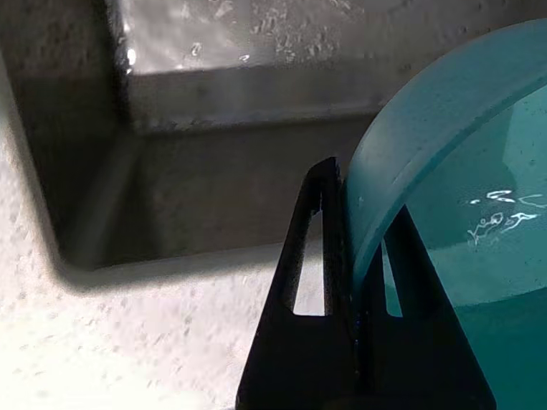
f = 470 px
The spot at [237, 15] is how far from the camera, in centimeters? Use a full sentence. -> The depth of the spot at [237, 15] is 40.1 cm.
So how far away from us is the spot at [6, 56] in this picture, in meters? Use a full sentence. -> In this image, the depth of the spot at [6, 56] is roughly 0.202 m.
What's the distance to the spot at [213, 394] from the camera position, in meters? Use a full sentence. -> In this image, the depth of the spot at [213, 394] is roughly 0.281 m.
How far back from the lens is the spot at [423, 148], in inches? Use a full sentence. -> The spot at [423, 148] has a depth from the camera of 3.4 in.
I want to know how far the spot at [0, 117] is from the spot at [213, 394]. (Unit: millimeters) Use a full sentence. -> Measured in 3D, the distance from the spot at [0, 117] to the spot at [213, 394] is 189 mm.
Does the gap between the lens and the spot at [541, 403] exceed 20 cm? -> Nope.
